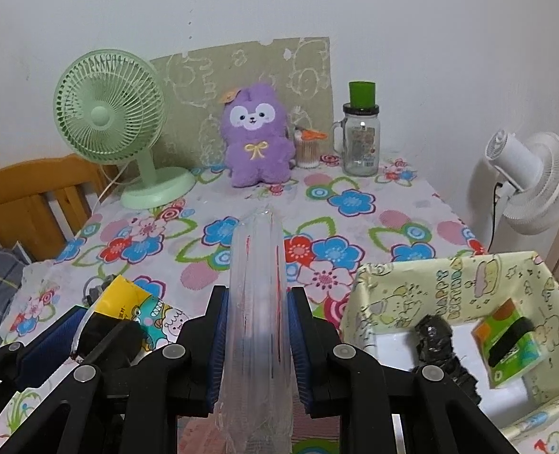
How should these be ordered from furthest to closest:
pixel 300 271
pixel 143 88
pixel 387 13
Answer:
pixel 387 13, pixel 143 88, pixel 300 271

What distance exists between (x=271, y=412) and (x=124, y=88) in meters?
0.476

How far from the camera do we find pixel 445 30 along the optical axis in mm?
514

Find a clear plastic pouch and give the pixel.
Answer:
[257, 324]

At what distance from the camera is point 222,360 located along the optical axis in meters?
0.092

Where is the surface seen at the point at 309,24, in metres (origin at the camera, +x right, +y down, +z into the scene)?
(0.073, -0.437, 0.526)

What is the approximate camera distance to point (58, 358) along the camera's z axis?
0.318 ft

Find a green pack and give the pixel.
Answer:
(507, 341)

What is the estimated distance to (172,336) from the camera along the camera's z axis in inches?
5.15

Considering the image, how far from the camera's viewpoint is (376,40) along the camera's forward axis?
54.3cm

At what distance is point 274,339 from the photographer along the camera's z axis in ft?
0.343

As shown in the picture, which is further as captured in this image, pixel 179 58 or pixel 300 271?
pixel 179 58

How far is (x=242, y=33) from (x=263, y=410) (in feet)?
2.159

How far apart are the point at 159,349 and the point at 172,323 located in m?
0.063

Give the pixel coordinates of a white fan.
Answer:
(533, 179)

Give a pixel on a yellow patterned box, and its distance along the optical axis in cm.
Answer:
[455, 277], 21.8 cm

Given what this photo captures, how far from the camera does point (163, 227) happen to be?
0.479 meters

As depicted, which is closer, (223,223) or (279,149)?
(223,223)

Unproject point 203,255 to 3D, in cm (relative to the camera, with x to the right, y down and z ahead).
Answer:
(-10.8, 4.1, 40.9)

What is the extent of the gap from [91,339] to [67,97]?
465 mm

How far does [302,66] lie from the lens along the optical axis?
1.899 ft
